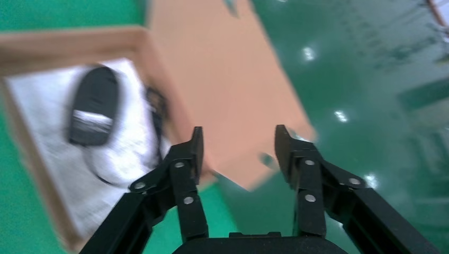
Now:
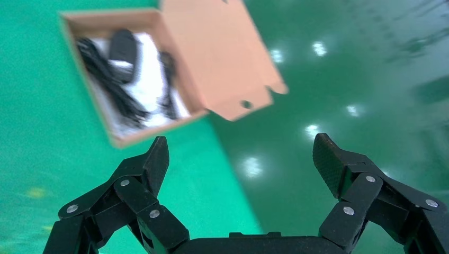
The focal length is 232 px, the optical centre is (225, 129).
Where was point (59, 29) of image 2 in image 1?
out of view
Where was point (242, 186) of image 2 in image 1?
out of view
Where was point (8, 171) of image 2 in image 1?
out of view
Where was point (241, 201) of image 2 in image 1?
out of view
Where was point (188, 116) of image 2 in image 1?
hidden
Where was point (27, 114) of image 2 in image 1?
out of view
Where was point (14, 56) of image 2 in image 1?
out of view
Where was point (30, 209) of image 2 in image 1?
out of view
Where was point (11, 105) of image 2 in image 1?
out of view
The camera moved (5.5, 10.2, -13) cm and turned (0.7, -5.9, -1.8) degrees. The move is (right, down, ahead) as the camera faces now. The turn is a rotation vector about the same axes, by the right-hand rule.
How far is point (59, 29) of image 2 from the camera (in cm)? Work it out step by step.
Match in image 1: out of view, so can't triangulate
Depth by eye ≈ 42.0 cm
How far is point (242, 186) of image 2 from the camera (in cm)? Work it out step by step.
Match in image 1: out of view, so can't triangulate
Depth by eye ≈ 52.9 cm
